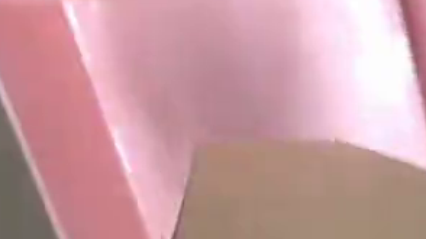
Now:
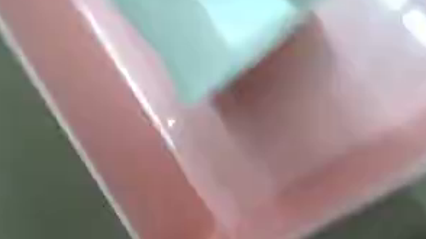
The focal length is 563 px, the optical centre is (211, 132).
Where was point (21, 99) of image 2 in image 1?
[25, 195]
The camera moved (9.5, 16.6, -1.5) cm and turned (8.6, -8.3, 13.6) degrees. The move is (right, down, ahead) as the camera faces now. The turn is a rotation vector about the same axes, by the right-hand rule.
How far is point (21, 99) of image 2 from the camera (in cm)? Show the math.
In image 1: (25, 195)
Lens distortion: small
With the camera's turn undone = (25, 195) rotated by (-8.6, 8.3, -13.6) degrees = (136, 311)
Disparity in y = 311 - 99 = 212 px
Pixels from centre = 311 - 132 = 179 px
Depth = (focal length * move down - pixels from centre * move ahead) / disparity = (563 * 16.6 - 179 * (-1.5)) / 212 = (9345.8 - (-268.5)) / 212 = 9614.3 / 212 = 45.4 cm
